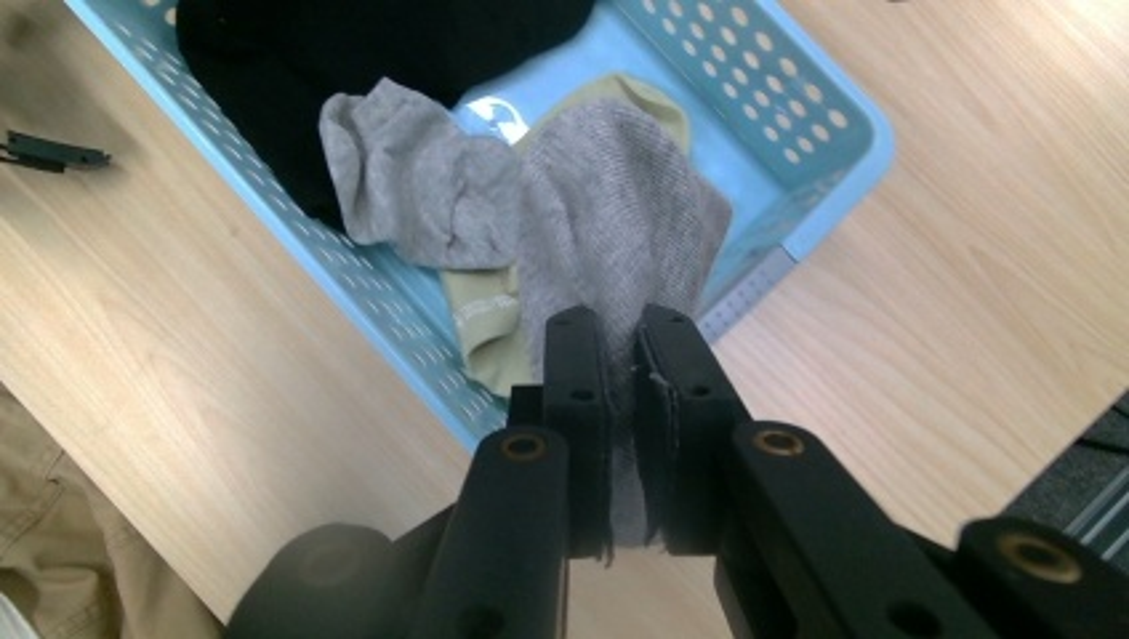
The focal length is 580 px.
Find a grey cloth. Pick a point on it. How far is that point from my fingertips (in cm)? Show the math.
Where the fingertips would meet: pixel (609, 352), depth ≈ 11.2 cm
Grey cloth: pixel (424, 179), depth ≈ 29.1 cm
Forward = object depth − fingertip depth = 29.1 − 11.2 = 17.9 cm
Right of the fingertips ≈ -7.9 cm
Down from the fingertips ≈ -7.7 cm
Straight-line distance = √(forward² + right² + down²) = √(17.9² + (-7.9)² + (-7.7)²) = 21.0 cm
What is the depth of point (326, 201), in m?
0.269
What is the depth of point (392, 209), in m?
0.277
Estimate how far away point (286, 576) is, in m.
0.054
